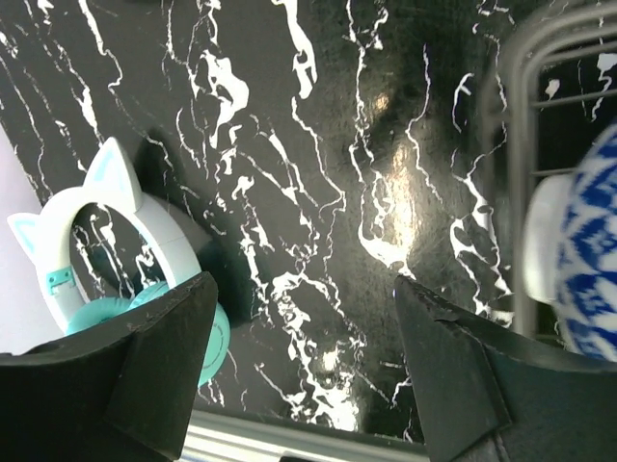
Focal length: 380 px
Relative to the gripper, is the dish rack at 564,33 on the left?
no

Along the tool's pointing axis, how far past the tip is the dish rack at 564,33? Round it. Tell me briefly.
About 9cm.

